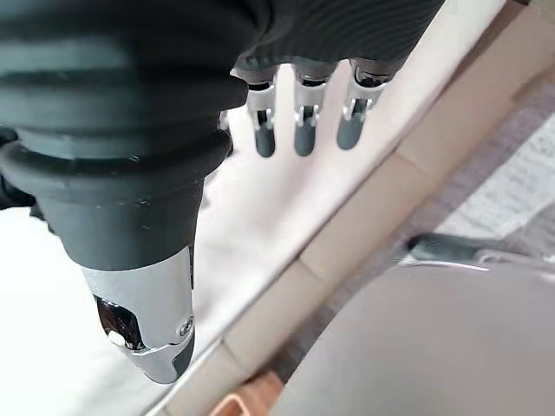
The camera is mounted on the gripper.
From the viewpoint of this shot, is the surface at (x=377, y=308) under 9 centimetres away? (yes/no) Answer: No.
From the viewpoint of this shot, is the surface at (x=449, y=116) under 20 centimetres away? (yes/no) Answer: No.
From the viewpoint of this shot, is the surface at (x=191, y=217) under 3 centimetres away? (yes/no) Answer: No.
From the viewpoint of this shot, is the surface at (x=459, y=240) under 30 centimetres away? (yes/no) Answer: No.
